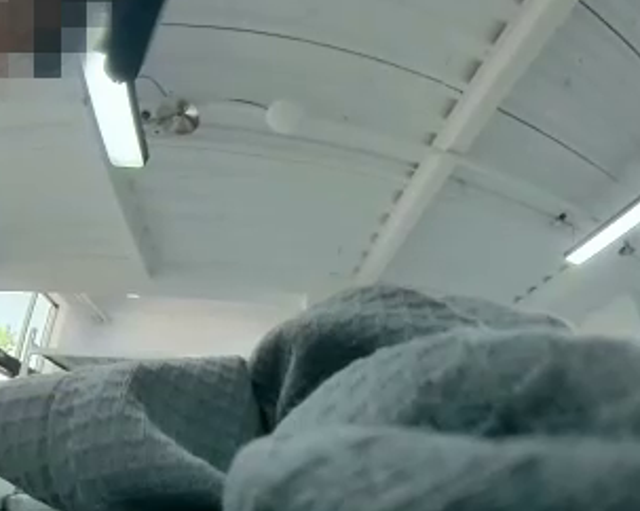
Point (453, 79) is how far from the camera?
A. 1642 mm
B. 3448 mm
A
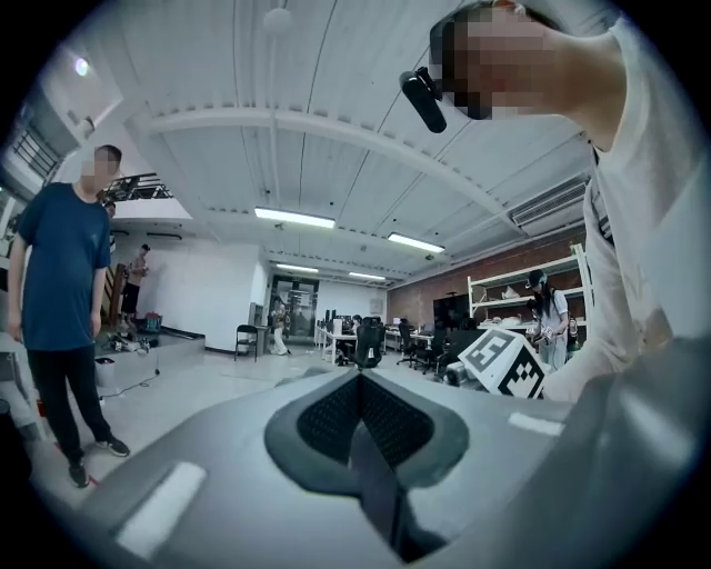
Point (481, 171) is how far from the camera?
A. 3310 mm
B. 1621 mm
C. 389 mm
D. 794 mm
B
